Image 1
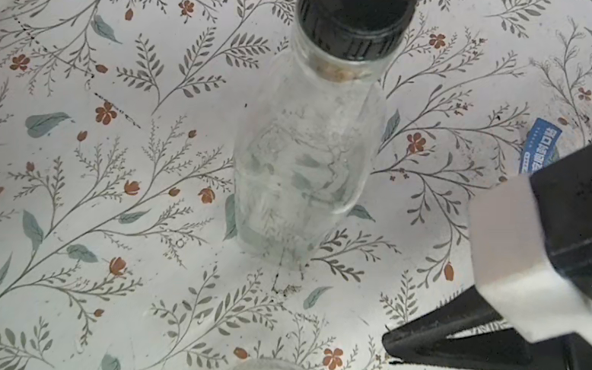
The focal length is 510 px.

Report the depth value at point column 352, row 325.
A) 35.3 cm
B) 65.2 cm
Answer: A
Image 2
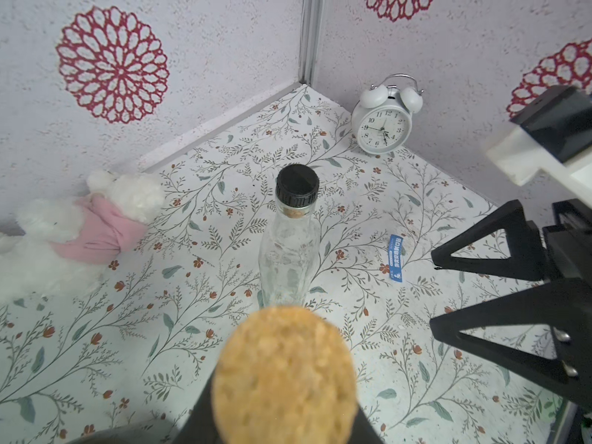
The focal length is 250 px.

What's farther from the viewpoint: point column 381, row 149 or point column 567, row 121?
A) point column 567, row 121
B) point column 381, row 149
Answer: B
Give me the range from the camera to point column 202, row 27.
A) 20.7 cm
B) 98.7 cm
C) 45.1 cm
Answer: C
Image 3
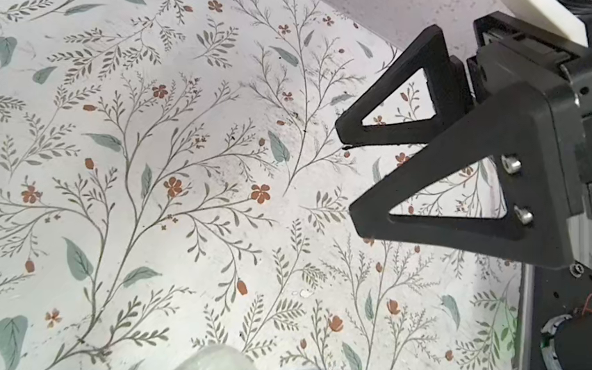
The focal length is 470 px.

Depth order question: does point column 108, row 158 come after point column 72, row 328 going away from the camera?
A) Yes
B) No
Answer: A
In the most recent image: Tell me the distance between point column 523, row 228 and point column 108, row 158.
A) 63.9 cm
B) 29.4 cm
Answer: B
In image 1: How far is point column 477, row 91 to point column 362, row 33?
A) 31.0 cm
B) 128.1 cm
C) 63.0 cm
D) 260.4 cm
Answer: A
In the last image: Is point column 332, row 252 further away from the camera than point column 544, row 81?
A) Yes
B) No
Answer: A
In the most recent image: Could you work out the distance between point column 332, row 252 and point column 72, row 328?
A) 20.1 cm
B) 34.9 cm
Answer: A
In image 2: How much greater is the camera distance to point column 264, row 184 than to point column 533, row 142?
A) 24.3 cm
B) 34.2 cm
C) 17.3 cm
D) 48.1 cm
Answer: B
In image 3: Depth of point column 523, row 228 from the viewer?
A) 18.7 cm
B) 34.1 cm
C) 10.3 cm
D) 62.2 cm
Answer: A
